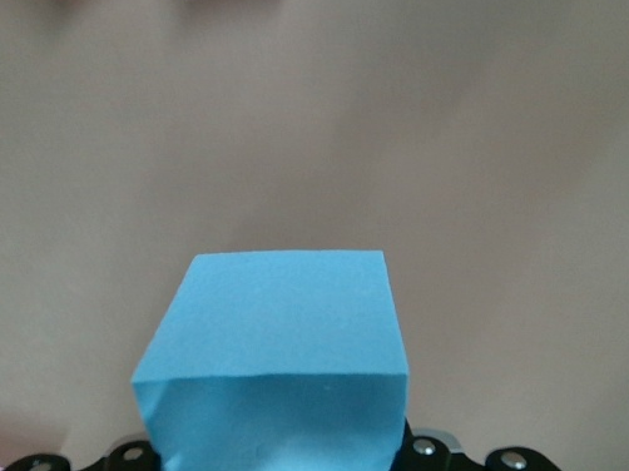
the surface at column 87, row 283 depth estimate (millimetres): 310
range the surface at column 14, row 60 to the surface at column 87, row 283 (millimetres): 136
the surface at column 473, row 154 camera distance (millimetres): 316
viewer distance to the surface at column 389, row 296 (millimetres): 125
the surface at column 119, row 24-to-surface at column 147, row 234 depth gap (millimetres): 41
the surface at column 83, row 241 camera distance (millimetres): 302
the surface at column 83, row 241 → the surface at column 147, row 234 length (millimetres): 39
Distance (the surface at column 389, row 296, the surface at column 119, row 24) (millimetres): 230
